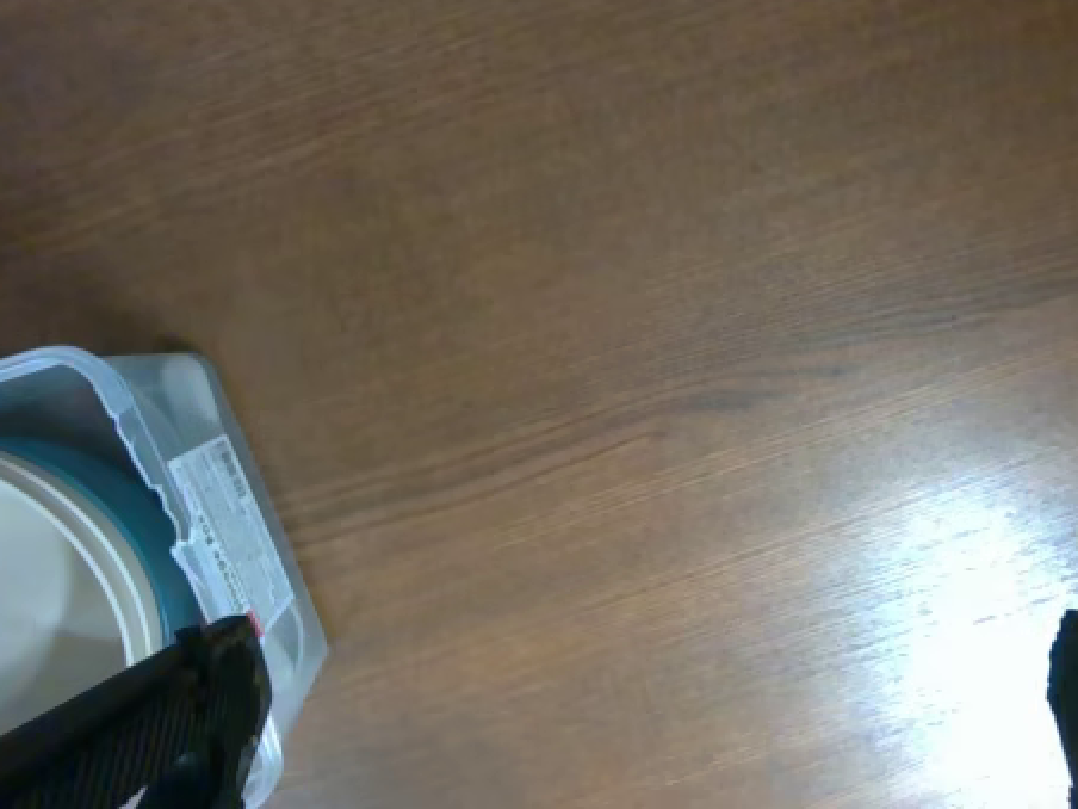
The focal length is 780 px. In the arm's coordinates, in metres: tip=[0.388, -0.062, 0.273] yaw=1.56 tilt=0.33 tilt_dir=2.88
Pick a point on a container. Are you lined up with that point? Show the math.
Container: at (134, 411)
Where the gripper would land: (594, 383)
Error right in the picture: about -0.165 m
Error up in the picture: about 0.001 m
Picture right, in the arm's axes = (cos(yaw), sin(yaw)) = (cos(1.56), sin(1.56)) = (0.011, 1.000)
Picture up, in the arm's axes = (-sin(yaw), cos(yaw)) = (-1.000, 0.011)
Move = error right * picture right + error up * picture up = -0.165 * (0.011, 1.000) + 0.001 * (-1.000, 0.011) = (-0.003, -0.165) m
Goal = tip + move = (0.388, -0.062) + (-0.003, -0.165) = (0.385, -0.227) m
Distance to move = sqrt((-0.003)^2 + (-0.165)^2) = 0.165 m
Lined up (within 0.02 m)? 0.165 >= 0.02, so no
